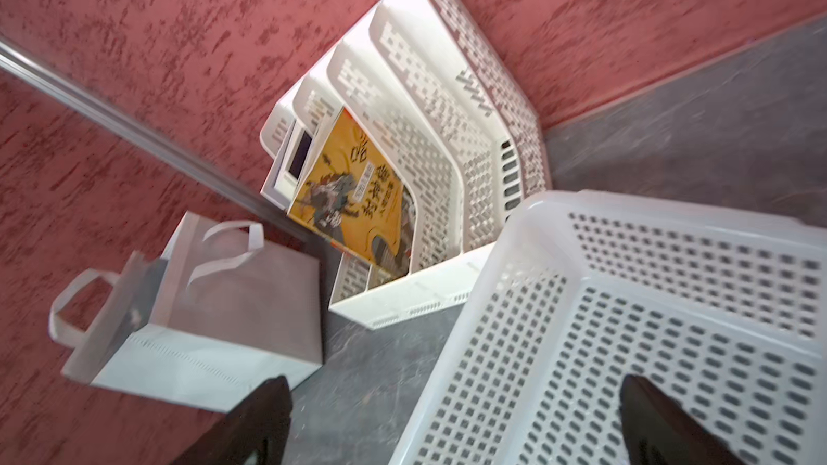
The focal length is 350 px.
lateral offset of the white perforated basket @ (790, 326) from the gripper fingers in inches?
9.6 inches right
how much further does the gripper need to advance to be level with the white perforated basket @ (790, 326)
(Unit: inches)
Approx. 5.0 inches
